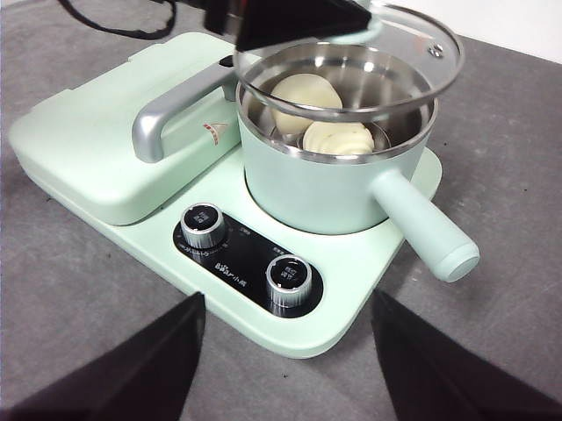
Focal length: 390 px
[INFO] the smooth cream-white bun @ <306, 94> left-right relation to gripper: right
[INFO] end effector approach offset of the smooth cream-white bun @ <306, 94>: 9.6 inches
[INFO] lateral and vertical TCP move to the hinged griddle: 6.3 inches left / 0.1 inches up
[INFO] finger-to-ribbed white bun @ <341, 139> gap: 8.0 inches
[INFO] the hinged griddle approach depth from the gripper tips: 9.5 inches
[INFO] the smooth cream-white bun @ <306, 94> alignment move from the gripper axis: 0.6 inches right / 1.6 inches up
